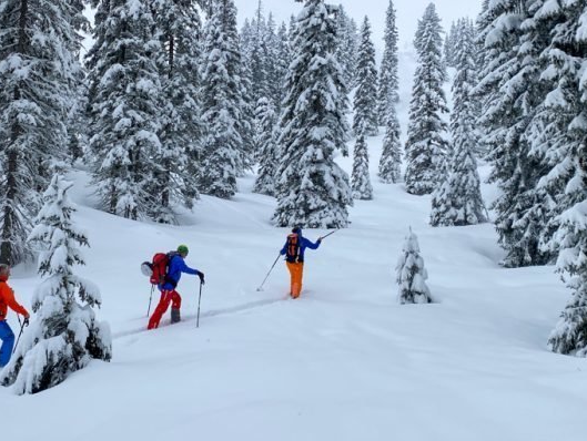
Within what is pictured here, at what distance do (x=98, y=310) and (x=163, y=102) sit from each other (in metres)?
16.8

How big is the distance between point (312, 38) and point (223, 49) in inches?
554

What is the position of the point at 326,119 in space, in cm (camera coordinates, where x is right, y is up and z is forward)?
(173, 559, 2921)

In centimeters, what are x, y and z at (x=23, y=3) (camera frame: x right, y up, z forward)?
(-860, 693, 1568)

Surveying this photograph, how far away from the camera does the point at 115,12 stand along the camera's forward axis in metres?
23.0

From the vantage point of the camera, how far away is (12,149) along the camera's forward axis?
15580 mm

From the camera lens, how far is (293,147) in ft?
97.0

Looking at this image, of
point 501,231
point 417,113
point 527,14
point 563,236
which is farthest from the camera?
point 417,113

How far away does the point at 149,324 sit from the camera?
427 inches

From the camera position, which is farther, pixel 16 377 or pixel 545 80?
pixel 545 80

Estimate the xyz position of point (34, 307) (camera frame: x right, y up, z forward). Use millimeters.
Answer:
(-3376, -1140, 6601)

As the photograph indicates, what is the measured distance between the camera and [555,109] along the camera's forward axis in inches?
402

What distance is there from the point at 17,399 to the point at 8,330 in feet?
8.14

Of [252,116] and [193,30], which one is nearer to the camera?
[193,30]

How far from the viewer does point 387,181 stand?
68168mm

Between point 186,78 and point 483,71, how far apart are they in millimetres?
14975

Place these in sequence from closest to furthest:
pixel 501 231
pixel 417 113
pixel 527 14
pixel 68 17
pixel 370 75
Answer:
pixel 527 14, pixel 68 17, pixel 501 231, pixel 417 113, pixel 370 75

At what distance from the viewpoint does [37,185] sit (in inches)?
660

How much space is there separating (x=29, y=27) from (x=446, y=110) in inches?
1696

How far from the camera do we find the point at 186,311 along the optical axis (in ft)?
41.9

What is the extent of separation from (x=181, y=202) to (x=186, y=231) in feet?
17.3

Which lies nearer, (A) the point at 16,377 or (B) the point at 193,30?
(A) the point at 16,377

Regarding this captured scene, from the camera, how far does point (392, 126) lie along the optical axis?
216ft
